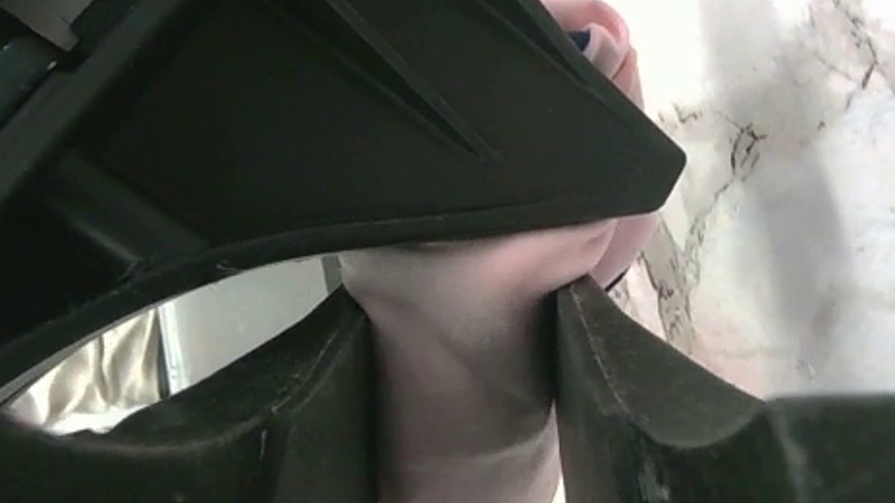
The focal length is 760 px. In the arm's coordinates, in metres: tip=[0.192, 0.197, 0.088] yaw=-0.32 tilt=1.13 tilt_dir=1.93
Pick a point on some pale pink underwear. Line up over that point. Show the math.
Pale pink underwear: at (469, 475)
Going straight down, the gripper lands at: (722, 227)
Error right in the image ≈ 0.026 m (measured in the arm's xy plane; from this camera angle, the point appears left of the landing spot)
Error up in the image ≈ -0.026 m
Image right, in the arm's axes = (cos(yaw), sin(yaw)) = (cos(-0.32), sin(-0.32)) = (0.949, -0.315)
Image up, in the arm's axes = (-sin(yaw), cos(yaw)) = (0.315, 0.949)
Move = error right · image right + error up · image up = 0.026 · (0.949, -0.315) + (-0.026) · (0.315, 0.949) = (0.016, -0.033) m
Target = tip + move = (0.192, 0.197) + (0.016, -0.033) = (0.208, 0.164) m
Distance to move = √(0.016² + (-0.033)²) = 0.037 m
Lined up before the move (within 0.02 m)? 0.037 ≥ 0.02, so no
